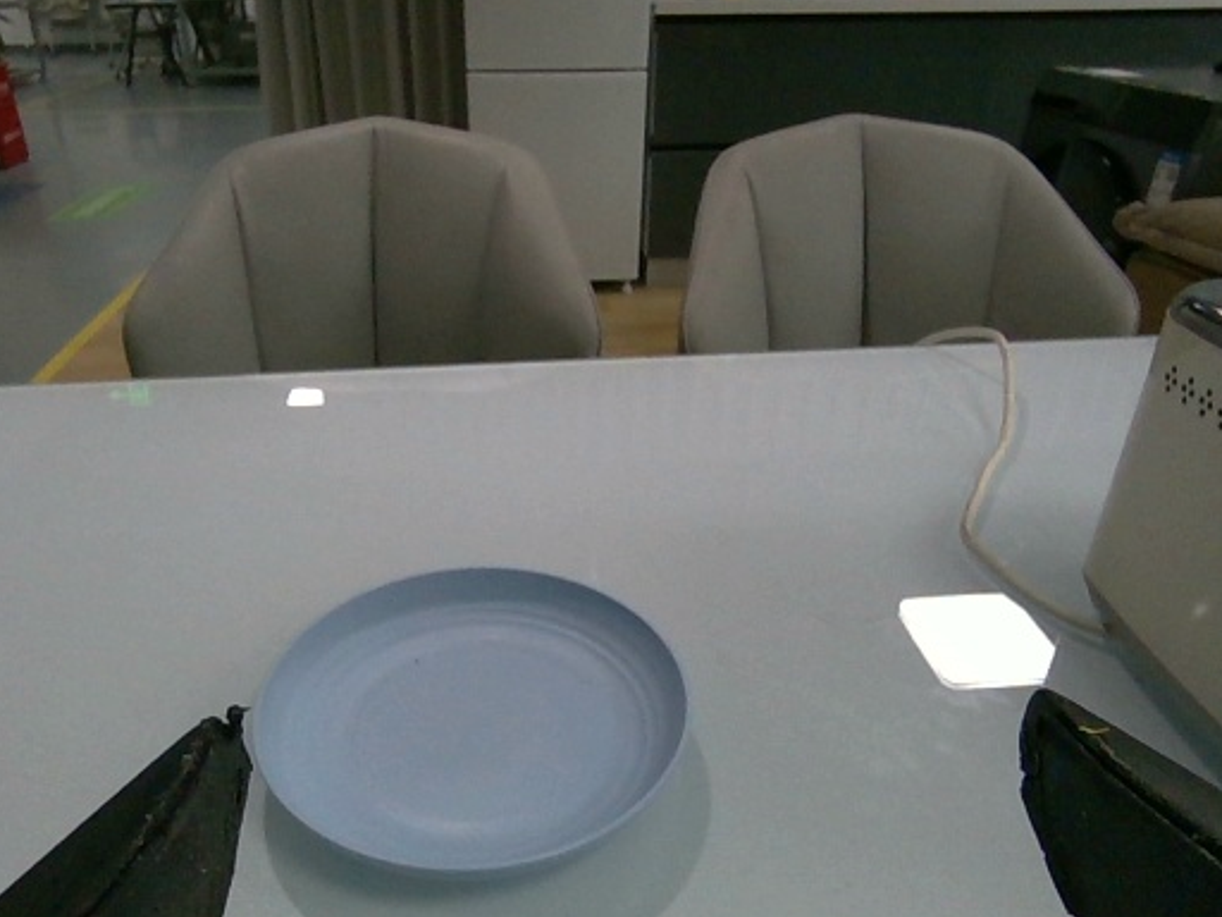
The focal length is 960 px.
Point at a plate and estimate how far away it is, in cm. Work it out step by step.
Pixel: (468, 719)
Edges: (254, 723), (686, 723)
Apparent span = 686 - 254 = 432 px
True span ≈ 19.5 cm
Depth = focal length × true span / apparent span = 960 × 19.5 / 432 = 43.3 cm
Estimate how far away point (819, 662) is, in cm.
49.1
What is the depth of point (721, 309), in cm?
94.5
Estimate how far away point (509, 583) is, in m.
0.52
